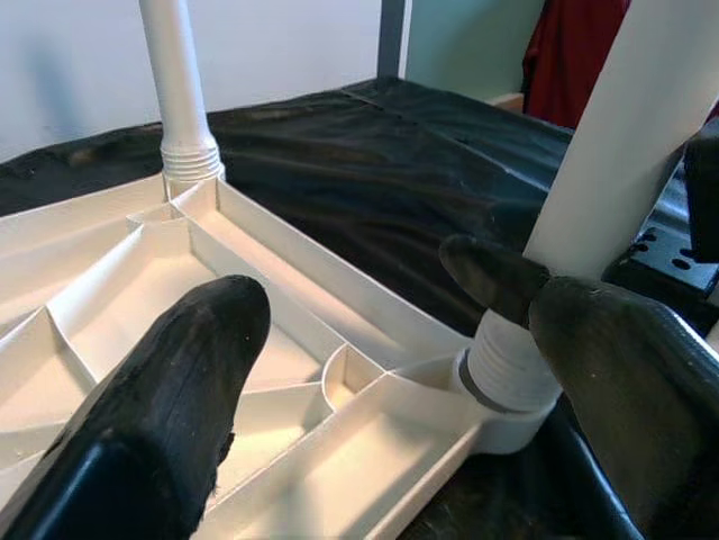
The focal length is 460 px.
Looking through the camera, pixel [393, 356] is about 0.316m away.
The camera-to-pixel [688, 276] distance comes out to 0.153m.
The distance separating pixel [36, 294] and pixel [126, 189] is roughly 0.124m.
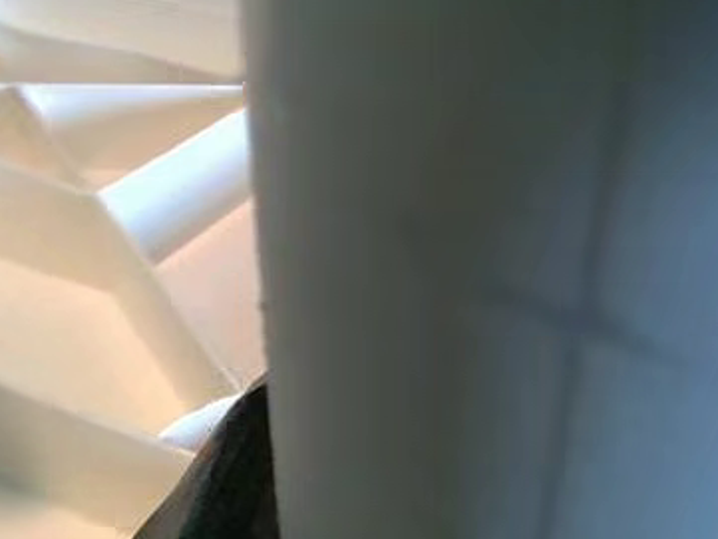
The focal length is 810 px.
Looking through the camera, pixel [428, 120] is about 0.047m away.
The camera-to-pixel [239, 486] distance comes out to 0.065m.
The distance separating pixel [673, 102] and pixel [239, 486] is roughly 0.044m.
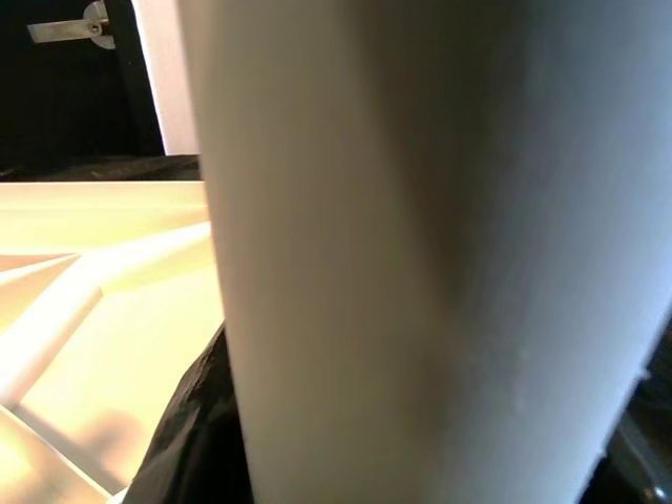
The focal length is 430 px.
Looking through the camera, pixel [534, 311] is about 0.049m away.
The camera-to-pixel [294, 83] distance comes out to 0.042m.
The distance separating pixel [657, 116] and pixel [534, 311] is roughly 0.023m.
